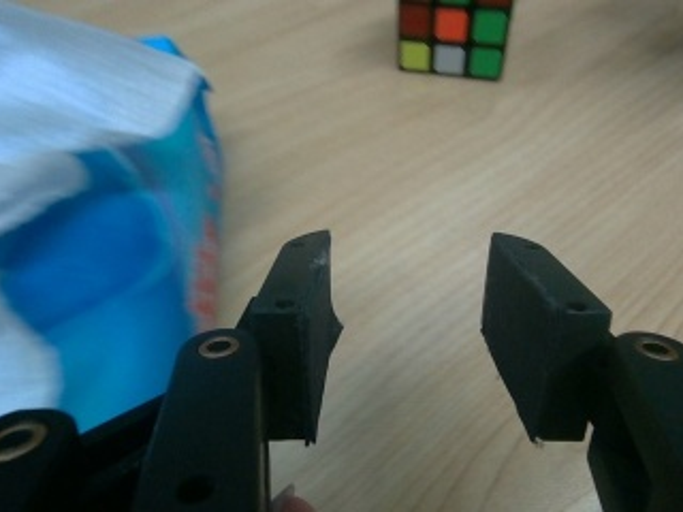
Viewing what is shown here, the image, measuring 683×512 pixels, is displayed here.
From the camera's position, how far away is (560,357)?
0.239ft

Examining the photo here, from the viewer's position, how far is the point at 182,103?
152mm

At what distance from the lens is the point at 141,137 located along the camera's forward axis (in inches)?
5.51

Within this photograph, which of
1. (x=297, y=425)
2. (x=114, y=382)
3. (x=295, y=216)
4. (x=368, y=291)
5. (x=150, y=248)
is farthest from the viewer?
(x=295, y=216)

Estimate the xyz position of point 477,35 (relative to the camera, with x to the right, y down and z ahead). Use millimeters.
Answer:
(67, -109, 224)

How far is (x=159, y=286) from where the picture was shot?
0.397 feet

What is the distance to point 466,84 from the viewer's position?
0.790 ft

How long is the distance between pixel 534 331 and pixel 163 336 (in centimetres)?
8.6

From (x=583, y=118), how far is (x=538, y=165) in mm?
43

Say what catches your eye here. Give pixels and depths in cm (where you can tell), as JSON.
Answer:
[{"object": "wipe", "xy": [30, 97]}, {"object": "cube", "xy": [449, 35], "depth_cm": 22.8}, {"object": "pack", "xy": [131, 244], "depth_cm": 12.3}]

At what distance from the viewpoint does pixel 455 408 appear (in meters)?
0.141

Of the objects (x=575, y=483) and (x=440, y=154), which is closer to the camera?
(x=575, y=483)

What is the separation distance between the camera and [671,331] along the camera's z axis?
0.149m

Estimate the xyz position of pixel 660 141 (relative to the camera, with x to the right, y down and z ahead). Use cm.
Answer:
(14.7, -5.2, 20.3)

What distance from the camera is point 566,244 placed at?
174mm

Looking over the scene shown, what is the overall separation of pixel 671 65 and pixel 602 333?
0.796ft

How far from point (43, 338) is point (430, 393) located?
0.105 m

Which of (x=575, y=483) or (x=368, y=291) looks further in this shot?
(x=368, y=291)
